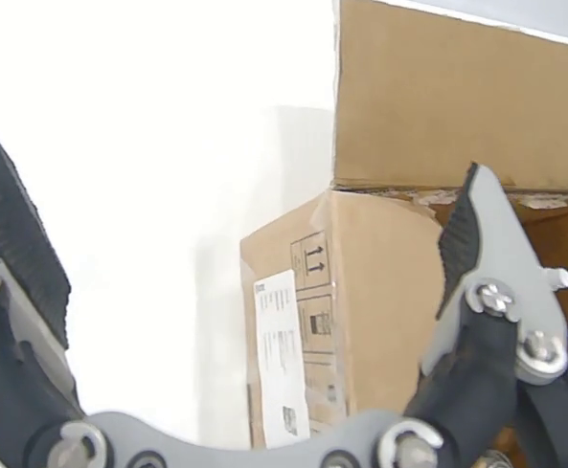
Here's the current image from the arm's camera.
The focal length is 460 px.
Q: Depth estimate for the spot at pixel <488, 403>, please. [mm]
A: Around 79 millimetres
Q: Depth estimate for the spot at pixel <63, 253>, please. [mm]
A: Around 355 millimetres
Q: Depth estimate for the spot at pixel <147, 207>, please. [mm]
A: Around 392 millimetres
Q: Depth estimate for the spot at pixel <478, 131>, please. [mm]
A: Around 324 millimetres
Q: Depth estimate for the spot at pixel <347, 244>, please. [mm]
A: Around 256 millimetres
